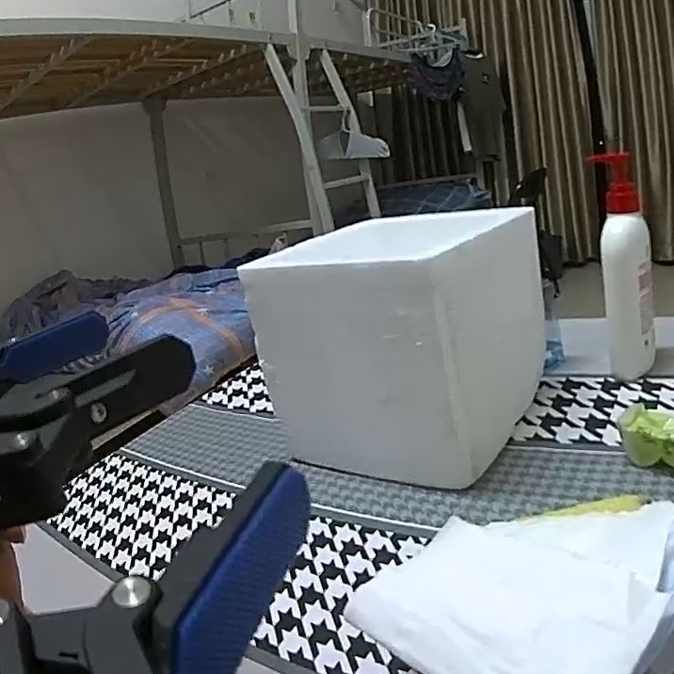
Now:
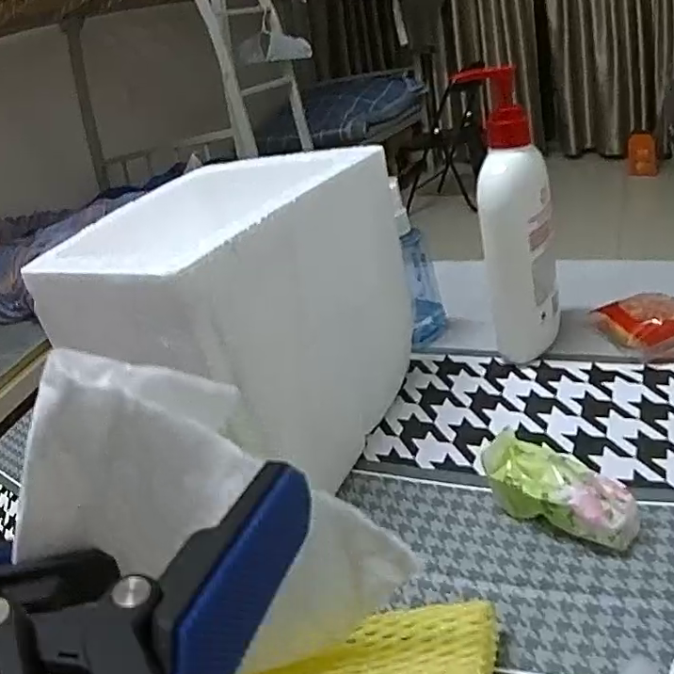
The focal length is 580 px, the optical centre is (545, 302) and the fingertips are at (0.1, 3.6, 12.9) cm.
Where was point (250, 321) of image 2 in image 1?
[467, 306]
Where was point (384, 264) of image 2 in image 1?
[534, 297]
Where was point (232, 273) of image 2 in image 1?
[458, 269]
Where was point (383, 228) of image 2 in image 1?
[535, 270]
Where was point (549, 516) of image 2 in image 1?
[668, 458]
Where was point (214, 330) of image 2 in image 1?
[444, 305]
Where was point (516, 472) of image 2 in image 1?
[645, 423]
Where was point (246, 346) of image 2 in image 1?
[461, 322]
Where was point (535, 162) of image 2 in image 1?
[641, 225]
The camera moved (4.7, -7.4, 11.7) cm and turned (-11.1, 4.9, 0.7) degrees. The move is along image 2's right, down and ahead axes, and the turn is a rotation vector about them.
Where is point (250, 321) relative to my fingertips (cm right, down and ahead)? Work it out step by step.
Same point in image 1: (467, 306)
Lens distortion: too large to triangulate
Depth ≈ 22.2 cm
Right of the camera ≈ -12.5 cm
Down from the camera ≈ 0.8 cm
From the fingertips = (right, down, depth) − fingertips = (-12.5, 0.8, 22.2) − (0.1, 3.6, 12.9) = (-12.6, -2.8, 9.3) cm
Would the fingertips close on that exact spot? no
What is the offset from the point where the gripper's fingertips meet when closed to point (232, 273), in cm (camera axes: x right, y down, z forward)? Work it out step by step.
Same point in image 1: (458, 269)
Lens distortion: too large to triangulate
Depth ≈ 21.0 cm
Right of the camera ≈ -12.7 cm
Down from the camera ≈ -1.2 cm
From the fingertips = (right, down, depth) − fingertips = (-12.7, -1.2, 21.0) − (0.1, 3.6, 12.9) = (-12.8, -4.8, 8.1) cm
Would the fingertips close on that exact spot? no
